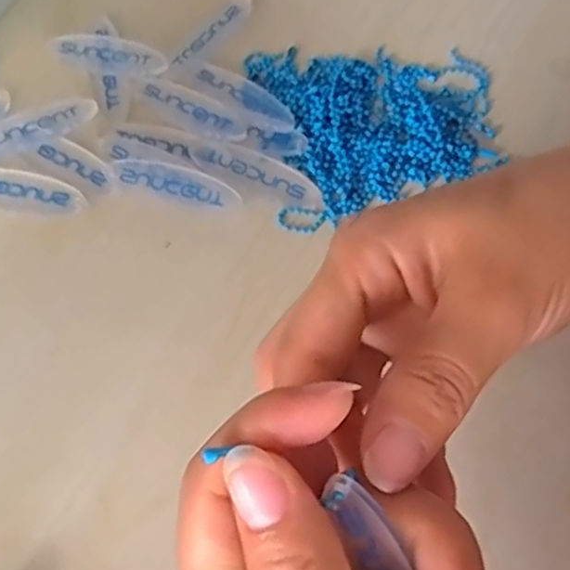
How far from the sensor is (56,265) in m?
0.268

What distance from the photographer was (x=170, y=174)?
272 mm

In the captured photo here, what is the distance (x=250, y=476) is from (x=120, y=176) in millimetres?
164

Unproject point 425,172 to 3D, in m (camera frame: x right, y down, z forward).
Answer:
(0.058, -0.047, 0.277)

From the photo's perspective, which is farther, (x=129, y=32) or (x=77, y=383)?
(x=129, y=32)

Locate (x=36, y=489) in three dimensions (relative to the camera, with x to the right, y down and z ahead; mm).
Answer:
(-86, 71, 236)

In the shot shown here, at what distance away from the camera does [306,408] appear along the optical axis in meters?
0.149

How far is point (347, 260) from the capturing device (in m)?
0.182

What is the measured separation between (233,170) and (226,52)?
63mm

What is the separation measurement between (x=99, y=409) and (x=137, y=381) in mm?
17

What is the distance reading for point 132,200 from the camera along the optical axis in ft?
0.892

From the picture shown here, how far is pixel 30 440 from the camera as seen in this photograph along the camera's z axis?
0.242 m

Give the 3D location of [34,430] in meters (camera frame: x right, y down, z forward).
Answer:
(-0.090, 0.052, 0.243)

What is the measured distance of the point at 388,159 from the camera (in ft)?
0.909

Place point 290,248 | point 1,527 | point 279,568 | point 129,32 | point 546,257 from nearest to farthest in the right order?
point 279,568, point 546,257, point 1,527, point 290,248, point 129,32

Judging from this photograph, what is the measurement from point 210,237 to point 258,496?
140mm

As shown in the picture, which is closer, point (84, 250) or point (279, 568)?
point (279, 568)

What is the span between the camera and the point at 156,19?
11.76 inches

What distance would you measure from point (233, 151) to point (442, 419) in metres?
0.155

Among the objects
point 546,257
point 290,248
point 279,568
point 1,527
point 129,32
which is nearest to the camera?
point 279,568

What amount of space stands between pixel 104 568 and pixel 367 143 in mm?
186

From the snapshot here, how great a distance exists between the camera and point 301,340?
0.579 feet

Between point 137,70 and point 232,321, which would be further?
point 137,70
